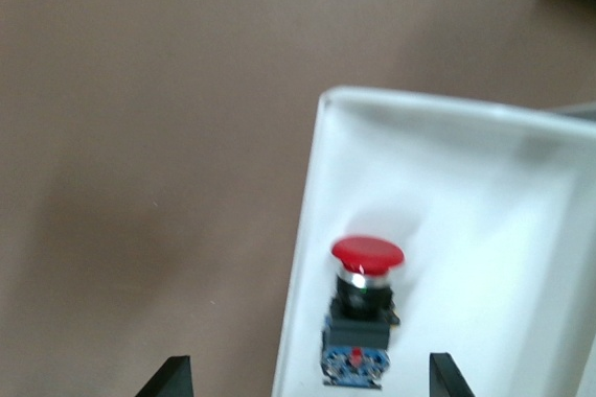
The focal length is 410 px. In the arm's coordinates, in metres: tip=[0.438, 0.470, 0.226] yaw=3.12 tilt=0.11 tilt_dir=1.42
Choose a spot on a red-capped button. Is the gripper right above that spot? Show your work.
Red-capped button: pixel (368, 255)
Going straight down, the gripper lands at: (318, 295)
Error right in the image ≈ 0.026 m
Error up in the image ≈ 0.031 m
Image right, in the arm's axes = (cos(yaw), sin(yaw)) = (cos(3.12), sin(3.12)) = (-1.000, 0.022)
Image up, in the arm's axes = (-sin(yaw), cos(yaw)) = (-0.022, -1.000)
Move = error right · image right + error up · image up = 0.026 · (-1.000, 0.022) + 0.031 · (-0.022, -1.000) = (-0.027, -0.030) m
Goal = tip + move = (0.438, 0.470) + (-0.027, -0.030) = (0.411, 0.440) m
Distance to move = √((-0.027)² + (-0.030)²) = 0.040 m
Lined up (within 0.02 m)? 0.040 ≥ 0.02, so no
